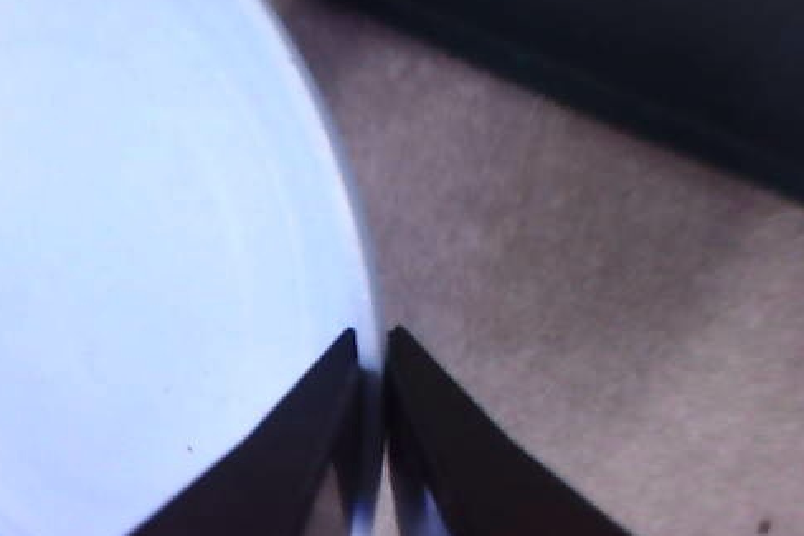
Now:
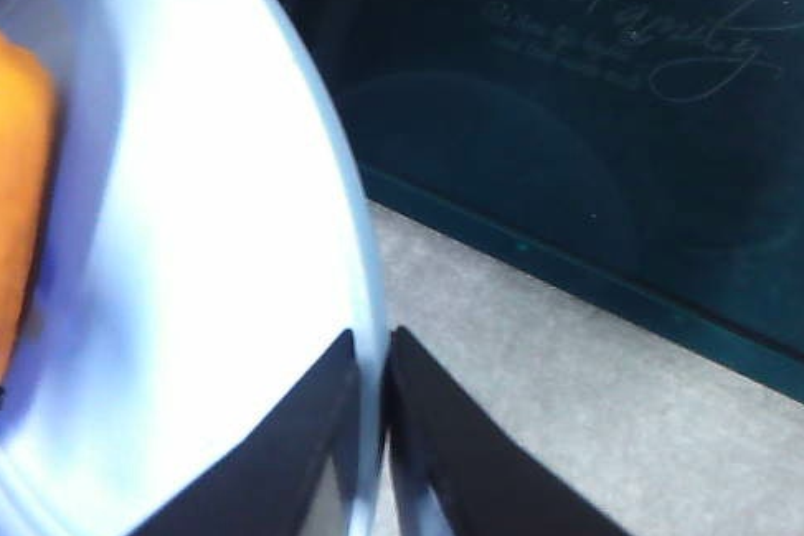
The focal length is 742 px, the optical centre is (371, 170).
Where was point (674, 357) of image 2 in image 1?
[635, 150]
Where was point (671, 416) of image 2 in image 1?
[628, 198]
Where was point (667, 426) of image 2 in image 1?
[625, 206]
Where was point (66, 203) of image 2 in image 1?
out of view
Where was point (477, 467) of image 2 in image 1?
on the gripper
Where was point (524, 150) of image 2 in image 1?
out of view
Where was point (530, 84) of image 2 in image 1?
out of view
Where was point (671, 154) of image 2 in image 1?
out of view
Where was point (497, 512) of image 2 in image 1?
on the gripper
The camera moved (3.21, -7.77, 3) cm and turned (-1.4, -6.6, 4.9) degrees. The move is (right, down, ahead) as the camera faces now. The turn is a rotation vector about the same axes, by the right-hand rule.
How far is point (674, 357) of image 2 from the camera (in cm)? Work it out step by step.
In image 1: (635, 150)
Lens distortion: small
Corrected for the turn = (635, 150) rotated by (1.4, 6.6, -4.9) degrees = (733, 103)
Disparity in y = 103 - 357 = -254 px
Pixels from centre = 103 - 170 = -67 px
Depth = (focal length * move down - pixels from centre * move ahead) / disparity = (742 * (-7.77) - (-67) * 3) / (-254) = (-5765.34 - (-201)) / (-254) = -5564.34 / (-254) = 21.9 cm
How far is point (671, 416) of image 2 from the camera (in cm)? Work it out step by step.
In image 1: (628, 198)
Lens distortion: small
Corrected for the turn = (628, 198) rotated by (1.4, 6.6, -4.9) degrees = (729, 154)
Disparity in y = 154 - 416 = -262 px
Pixels from centre = 154 - 170 = -16 px
Depth = (focal length * move down - pixels from centre * move ahead) / disparity = (742 * (-7.77) - (-16) * 3) / (-262) = (-5765.34 - (-48)) / (-262) = -5717.34 / (-262) = 21.8 cm
